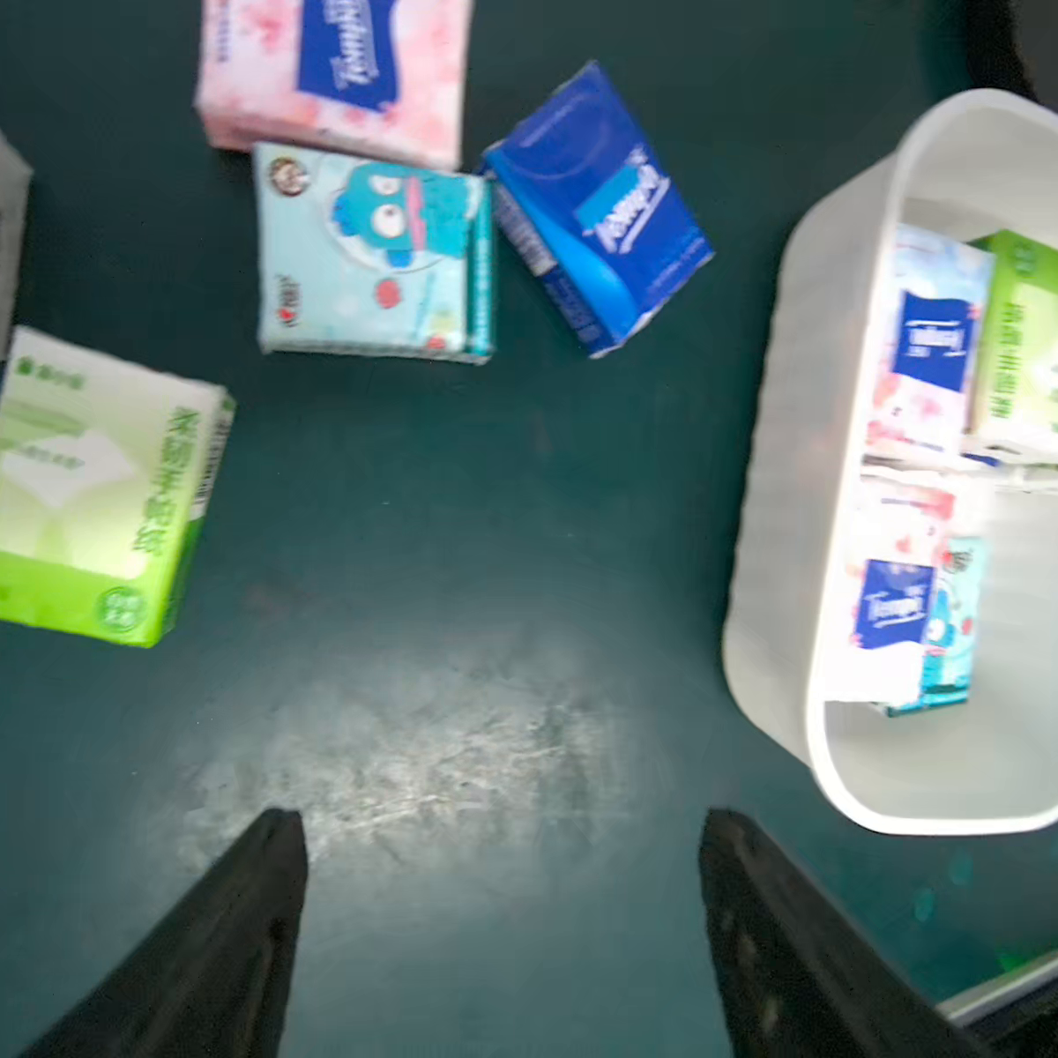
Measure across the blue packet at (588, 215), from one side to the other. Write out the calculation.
True size ≈ 5.6 cm
Opposite edges: (523, 261), (661, 165)
Apparent size = sqrt((661 - 523)^2 + (261 - 165)^2) = 168 px
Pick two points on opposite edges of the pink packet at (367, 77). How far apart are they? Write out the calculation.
True size ≈ 7.4 cm
Opposite edges: (201, 64), (463, 85)
Apparent size = sqrt((463 - 201)^2 + (85 - 64)^2) = 263 px
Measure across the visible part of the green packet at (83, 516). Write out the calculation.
True size ≈ 7.0 cm
Opposite edges: (53, 628), (127, 362)
Apparent size = sqrt((127 - 53)^2 + (628 - 362)^2) = 276 px
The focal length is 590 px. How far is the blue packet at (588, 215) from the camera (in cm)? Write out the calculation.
Distance from the camera = focal length * true size / apparent size = 590 * 5.6 / 168 = 19.7 cm
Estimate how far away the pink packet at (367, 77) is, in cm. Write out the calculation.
Distance from the camera = focal length * true size / apparent size = 590 * 7.4 / 263 = 16.6 cm
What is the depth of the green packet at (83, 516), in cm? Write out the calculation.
Distance from the camera = focal length * true size / apparent size = 590 * 7.0 / 276 = 15.0 cm
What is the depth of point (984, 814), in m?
0.23
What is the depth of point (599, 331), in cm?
21.0
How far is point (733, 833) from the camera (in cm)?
8.6
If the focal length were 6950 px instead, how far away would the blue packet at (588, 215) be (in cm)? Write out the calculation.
Distance from the camera = focal length * true size / apparent size = 6950 * 5.6 / 168 = 231.7 cm
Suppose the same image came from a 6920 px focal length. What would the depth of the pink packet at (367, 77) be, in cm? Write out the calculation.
Distance from the camera = focal length * true size / apparent size = 6920 * 7.4 / 263 = 194.7 cm
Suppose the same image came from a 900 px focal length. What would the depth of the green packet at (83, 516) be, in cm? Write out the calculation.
Distance from the camera = focal length * true size / apparent size = 900 * 7.0 / 276 = 22.8 cm
